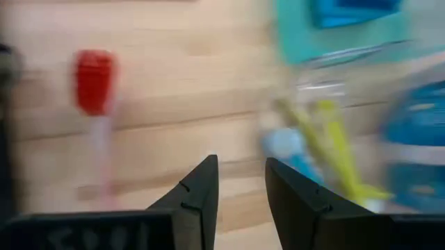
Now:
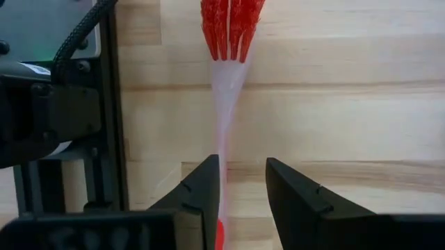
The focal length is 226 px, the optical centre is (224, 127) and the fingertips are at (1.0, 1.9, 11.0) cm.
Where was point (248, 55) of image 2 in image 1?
[112, 109]
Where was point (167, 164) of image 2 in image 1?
[63, 192]
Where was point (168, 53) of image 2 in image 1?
[53, 112]
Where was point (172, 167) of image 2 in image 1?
[65, 192]
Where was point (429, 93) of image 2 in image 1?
[232, 120]
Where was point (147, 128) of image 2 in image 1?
[40, 166]
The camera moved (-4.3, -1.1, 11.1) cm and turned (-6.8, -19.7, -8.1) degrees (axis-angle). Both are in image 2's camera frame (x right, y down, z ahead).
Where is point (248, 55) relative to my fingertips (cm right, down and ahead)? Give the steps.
In image 1: (112, 109)
Lens distortion: small
Corrected for the turn = (112, 109) rotated by (6.8, 19.7, 8.1) degrees = (201, 75)
Shift in x = 201 - 248 = -47 px
Pixels from centre = 201 - 224 = -23 px
Depth = (focal length * move right - pixels from centre * move ahead) / shift = (226 * (-4.3) - (-23) * 11.1) / (-47) = (-971.8 - (-255.3)) / (-47) = -716.5 / (-47) = 15.2 cm
Right of the camera = (x - centre x) * depth / focal length = (248 - 224) * 15.2 / 226 = 1.6 cm
Down from the camera = (y - centre y) * depth / focal length = (55 - 127) * 15.2 / 226 = -4.8 cm
From the fingertips = (right, down, depth) - fingertips = (1.6, -4.8, 15.2) - (1.0, 1.9, 11.0) = (0.6, -6.7, 4.2) cm
Between the fingers? no
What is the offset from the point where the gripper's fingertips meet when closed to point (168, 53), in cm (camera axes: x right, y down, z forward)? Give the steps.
In image 1: (53, 112)
Lens distortion: small
Corrected for the turn = (53, 112) rotated by (6.8, 19.7, 8.1) degrees = (156, 74)
Shift in y = 74 - 53 = 21 px
Pixels from centre = 74 - 127 = -53 px
Depth = (focal length * move down - pixels from centre * move ahead) / shift = (226 * (-1.1) - (-53) * 11.1) / 21 = (-248.6 - (-588.3)) / 21 = 339.7 / 21 = 16.2 cm
Right of the camera = (x - centre x) * depth / focal length = (168 - 224) * 16.2 / 226 = -4.0 cm
Down from the camera = (y - centre y) * depth / focal length = (53 - 127) * 16.2 / 226 = -5.3 cm
From the fingertips = (right, down, depth) - fingertips = (-4.0, -5.3, 16.2) - (1.0, 1.9, 11.0) = (-5.0, -7.2, 5.2) cm
Between the fingers? no
